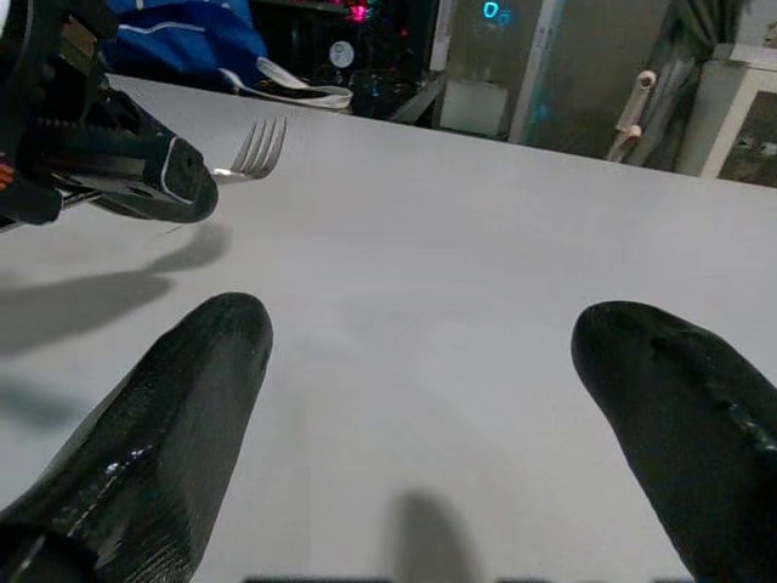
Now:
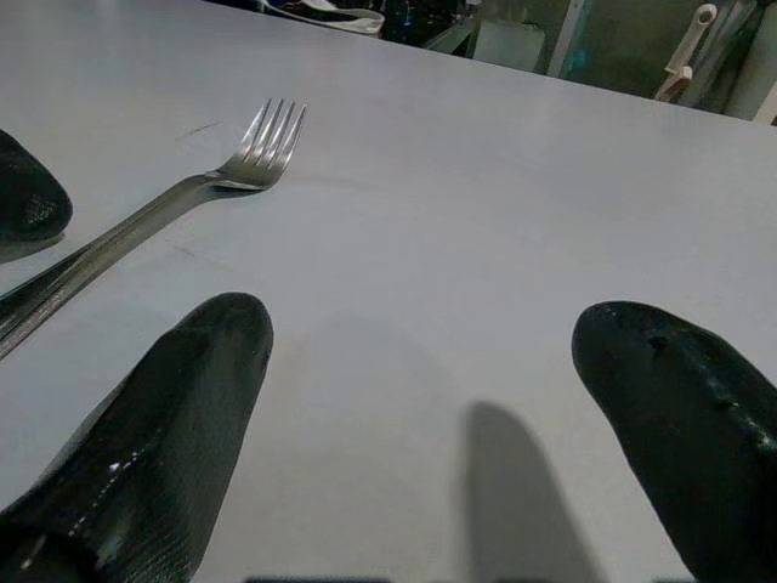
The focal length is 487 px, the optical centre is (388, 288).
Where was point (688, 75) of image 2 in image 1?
[638, 133]
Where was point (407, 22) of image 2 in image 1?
[375, 93]
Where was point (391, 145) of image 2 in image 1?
[359, 230]
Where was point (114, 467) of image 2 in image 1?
on the gripper
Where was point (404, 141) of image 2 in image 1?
[372, 225]
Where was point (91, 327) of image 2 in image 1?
hidden
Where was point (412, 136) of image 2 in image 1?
[379, 219]
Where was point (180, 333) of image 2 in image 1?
on the gripper
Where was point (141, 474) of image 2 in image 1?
on the gripper
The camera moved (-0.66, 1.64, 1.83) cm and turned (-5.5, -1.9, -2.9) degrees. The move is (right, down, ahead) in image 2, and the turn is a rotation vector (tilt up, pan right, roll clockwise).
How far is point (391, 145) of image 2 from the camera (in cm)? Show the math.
Same point in image 1: (359, 230)
Lens distortion: small
Corrected for the turn = (359, 230) rotated by (5.5, 1.9, 2.9) degrees = (379, 181)
Parallax in y = 181 - 145 = 36 px
Pixels from centre = 181 - 288 = -107 px
Depth = (focal length · move down - pixels from centre · move ahead) / parallax = (487 · 1.64 - (-107) · 1.83) / 36 = (798.68 - (-195.81)) / 36 = 994.49 / 36 = 27.6 cm
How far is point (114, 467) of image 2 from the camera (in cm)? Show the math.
Same point in image 1: it moves with the camera, so can't triangulate
Depth by eye ≈ 5.6 cm
